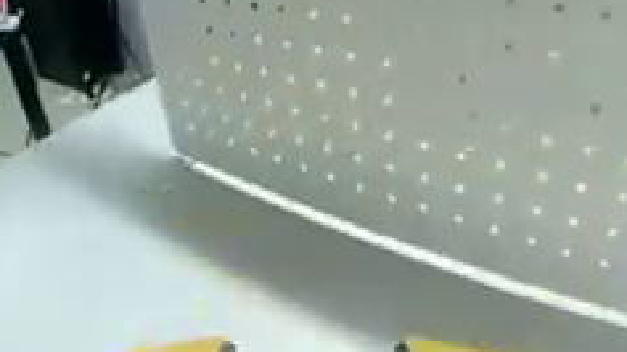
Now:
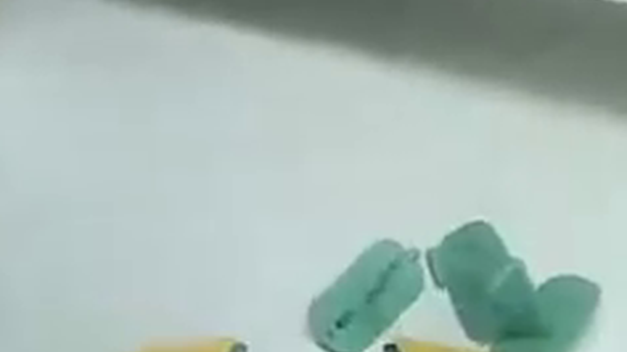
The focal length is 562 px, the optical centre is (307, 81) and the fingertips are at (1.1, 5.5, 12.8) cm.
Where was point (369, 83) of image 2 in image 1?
[322, 346]
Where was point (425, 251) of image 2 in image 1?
out of view
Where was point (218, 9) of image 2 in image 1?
[204, 244]
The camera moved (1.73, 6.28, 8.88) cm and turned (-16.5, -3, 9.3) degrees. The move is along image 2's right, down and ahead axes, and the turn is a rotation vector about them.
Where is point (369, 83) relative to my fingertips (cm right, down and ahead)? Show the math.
In image 1: (322, 346)
Lens distortion: too large to triangulate
Depth: about 27.2 cm
Right of the camera = (x - centre x) * depth / focal length = (369 - 307) * 27.2 / 562 = 3.0 cm
Down from the camera = (y - centre y) * depth / focal length = (83 - 81) * 27.2 / 562 = 0.1 cm
Offset = (right, down, depth) - fingertips = (3.0, 0.1, 27.2) - (1.1, 5.5, 12.8) = (1.9, -5.4, 14.4) cm
Between the fingers? no
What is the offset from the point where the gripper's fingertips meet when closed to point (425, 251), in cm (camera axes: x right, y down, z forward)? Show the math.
In image 1: out of view, so can't triangulate
Depth: about 19.9 cm
Right of the camera: about 4.4 cm
Down from the camera: about 6.3 cm
Offset = (right, down, depth) - fingertips = (4.4, 6.3, 19.9) - (1.1, 5.5, 12.8) = (3.3, 0.8, 7.1) cm
Between the fingers? no
